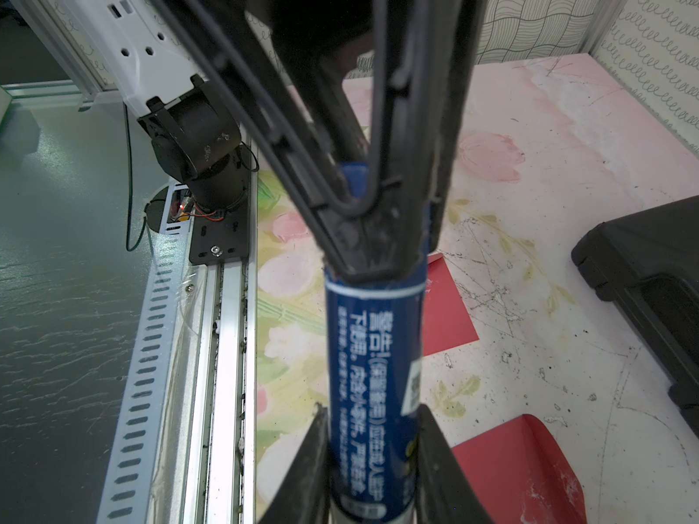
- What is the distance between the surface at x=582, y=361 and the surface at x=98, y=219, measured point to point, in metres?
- ~0.622m.
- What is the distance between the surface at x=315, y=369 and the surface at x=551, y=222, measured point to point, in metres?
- ~0.362m.
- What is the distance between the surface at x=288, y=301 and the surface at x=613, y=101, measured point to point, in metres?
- ~0.671m.
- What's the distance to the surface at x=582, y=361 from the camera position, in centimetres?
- ~30.2cm.
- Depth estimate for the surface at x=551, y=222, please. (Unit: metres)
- ~0.390m.
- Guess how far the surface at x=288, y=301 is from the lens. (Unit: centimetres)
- ~35.5cm.
